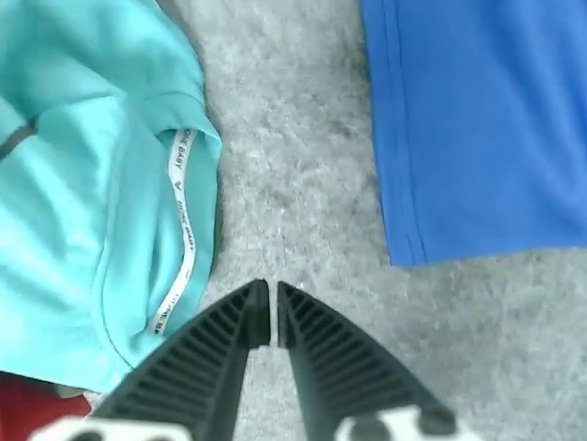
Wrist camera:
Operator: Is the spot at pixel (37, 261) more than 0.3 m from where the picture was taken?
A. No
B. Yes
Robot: A
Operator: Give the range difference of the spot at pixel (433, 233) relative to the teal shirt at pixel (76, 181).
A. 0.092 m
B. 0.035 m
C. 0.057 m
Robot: A
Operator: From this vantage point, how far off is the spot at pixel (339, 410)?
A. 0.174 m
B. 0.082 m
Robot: B
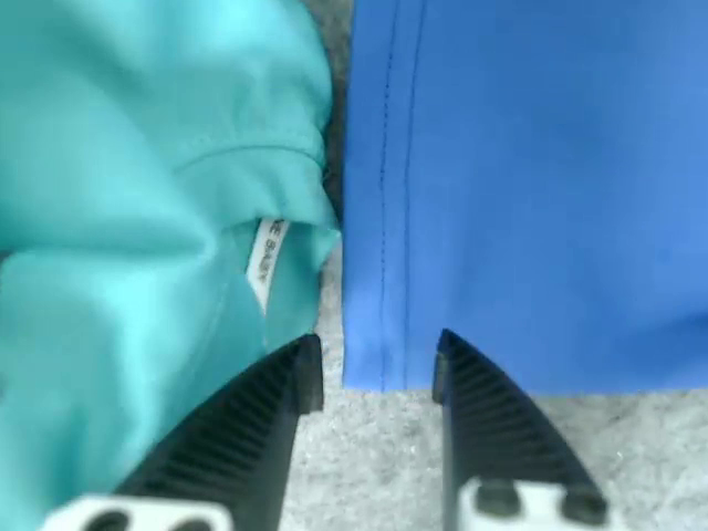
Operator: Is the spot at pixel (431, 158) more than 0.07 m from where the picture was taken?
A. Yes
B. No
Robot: A
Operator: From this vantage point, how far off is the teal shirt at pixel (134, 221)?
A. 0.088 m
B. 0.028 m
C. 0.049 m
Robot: A
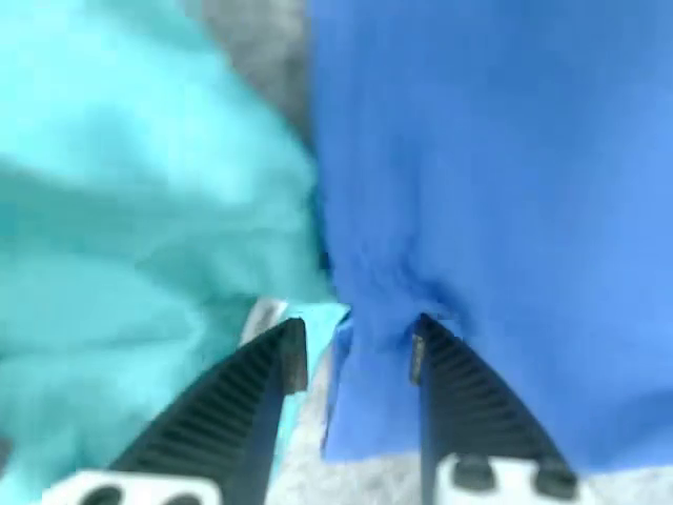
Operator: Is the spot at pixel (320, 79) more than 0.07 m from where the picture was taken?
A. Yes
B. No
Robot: A
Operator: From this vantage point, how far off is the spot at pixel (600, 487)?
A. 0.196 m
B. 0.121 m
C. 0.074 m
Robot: A
